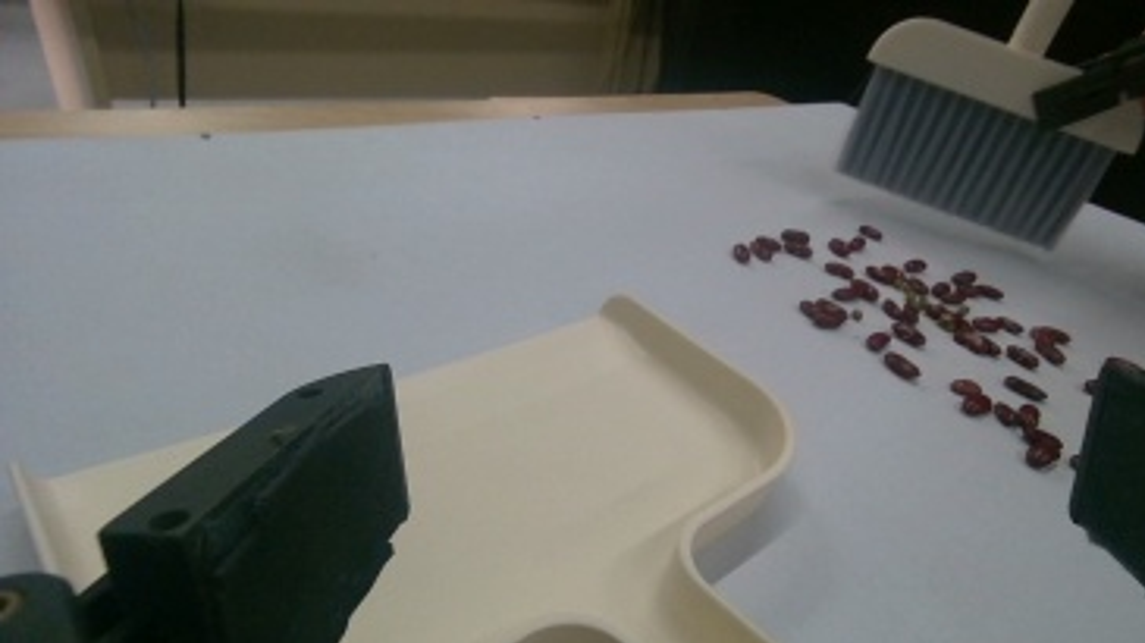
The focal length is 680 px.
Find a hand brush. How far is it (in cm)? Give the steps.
Location: (948, 145)
Edges: (870, 55), (1128, 152)
Size in pixels = sqrt((1128 - 870)^2 + (152 - 55)^2) = 276 px
True size ≈ 15.8 cm
Distance = focal length * true size / size in pixels = 680 * 15.8 / 276 = 38.9 cm
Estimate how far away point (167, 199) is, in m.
0.275
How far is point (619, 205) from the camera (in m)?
0.367
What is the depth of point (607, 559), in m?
0.173
